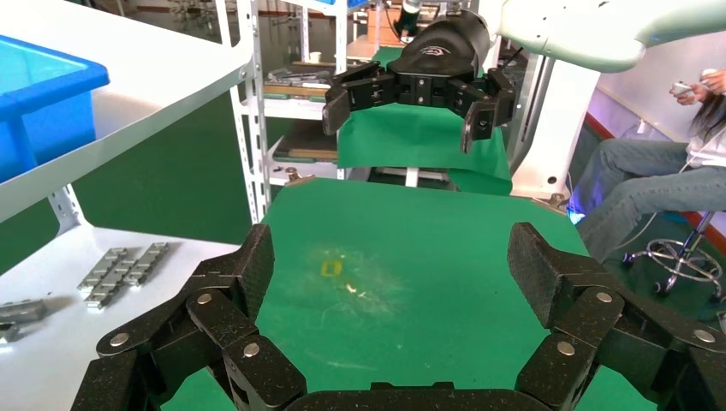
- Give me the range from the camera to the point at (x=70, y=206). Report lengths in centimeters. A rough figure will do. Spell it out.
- Eighty-three centimetres
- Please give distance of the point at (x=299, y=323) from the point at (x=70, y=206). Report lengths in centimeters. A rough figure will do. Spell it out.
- Sixty-eight centimetres
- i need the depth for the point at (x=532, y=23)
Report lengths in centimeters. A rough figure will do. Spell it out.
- Fifty-four centimetres
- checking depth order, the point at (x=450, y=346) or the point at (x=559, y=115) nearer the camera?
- The point at (x=450, y=346)
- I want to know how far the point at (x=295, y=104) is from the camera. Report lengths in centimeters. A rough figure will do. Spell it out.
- One hundred sixty-eight centimetres
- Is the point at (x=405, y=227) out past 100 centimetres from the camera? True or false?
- False
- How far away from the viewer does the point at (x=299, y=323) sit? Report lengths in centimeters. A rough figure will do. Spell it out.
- Fifty centimetres
